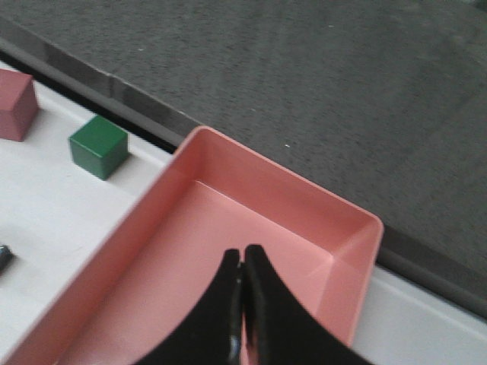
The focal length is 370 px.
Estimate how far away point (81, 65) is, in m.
0.454
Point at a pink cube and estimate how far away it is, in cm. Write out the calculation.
Pixel: (19, 106)
Opposite edges: (19, 72), (19, 141)
Apparent size = 141 - 72 = 69 px
Actual size ≈ 8.3 cm
Distance = focal length × actual size / apparent size = 370 × 8.3 / 69 = 44.5 cm
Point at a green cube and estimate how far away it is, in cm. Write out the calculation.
Pixel: (99, 144)
Opposite edges: (80, 128), (119, 165)
Apparent size = √((119 - 80)² + (165 - 128)²) = 54 px
Actual size ≈ 6.3 cm
Distance = focal length × actual size / apparent size = 370 × 6.3 / 54 = 43.2 cm
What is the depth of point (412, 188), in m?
0.470
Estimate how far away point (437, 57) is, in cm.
66.3
